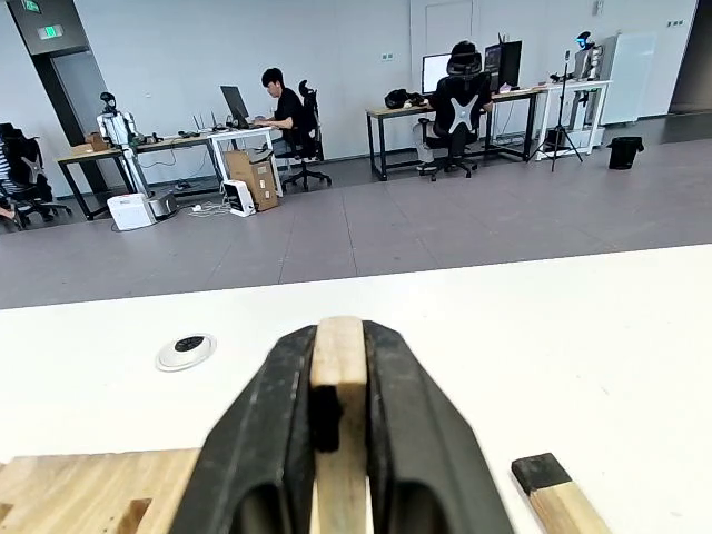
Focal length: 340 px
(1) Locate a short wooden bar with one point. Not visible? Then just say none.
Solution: (337, 350)
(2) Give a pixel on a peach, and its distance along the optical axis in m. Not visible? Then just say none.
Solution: none
